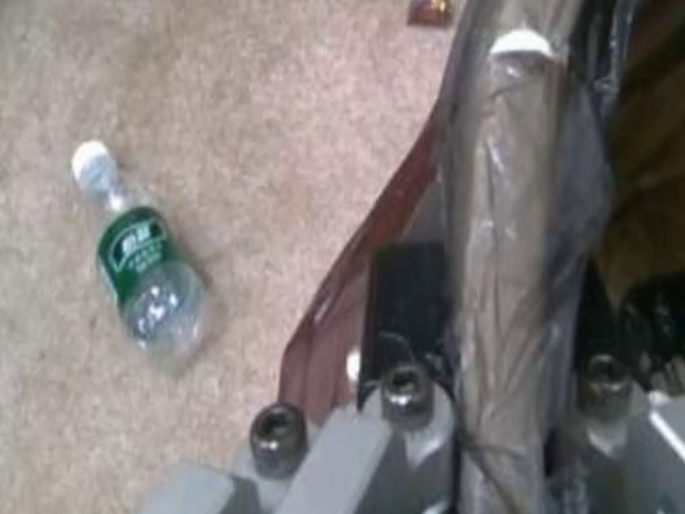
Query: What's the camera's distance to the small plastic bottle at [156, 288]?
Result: Around 524 mm.
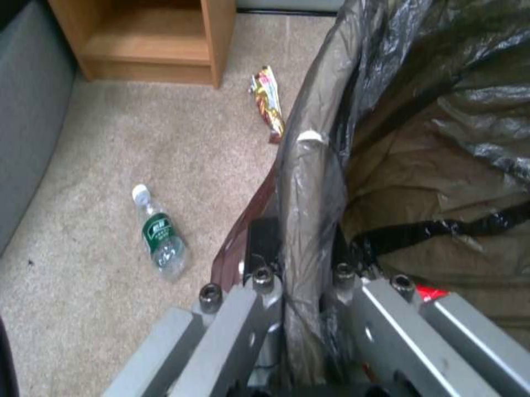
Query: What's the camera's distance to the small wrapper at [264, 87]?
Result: Around 742 mm.
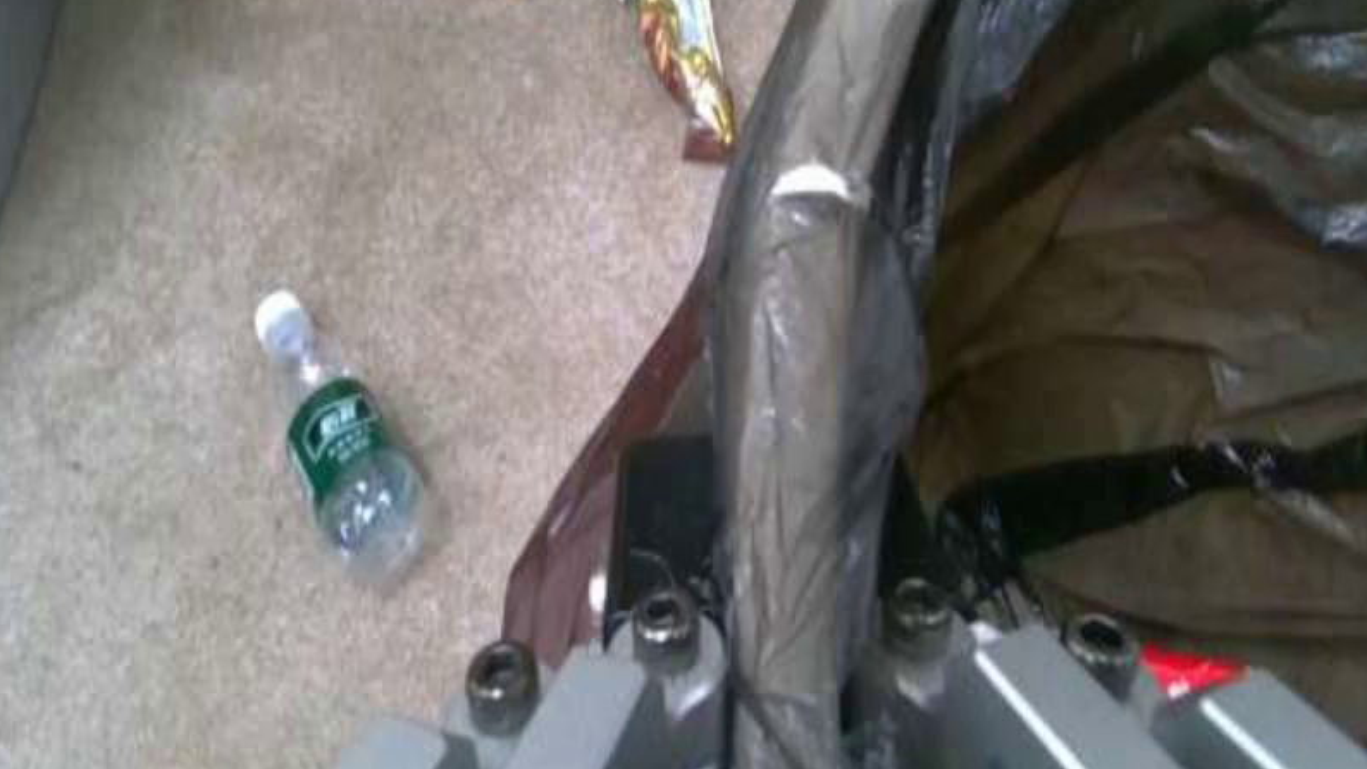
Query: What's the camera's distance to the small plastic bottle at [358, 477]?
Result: Around 525 mm.
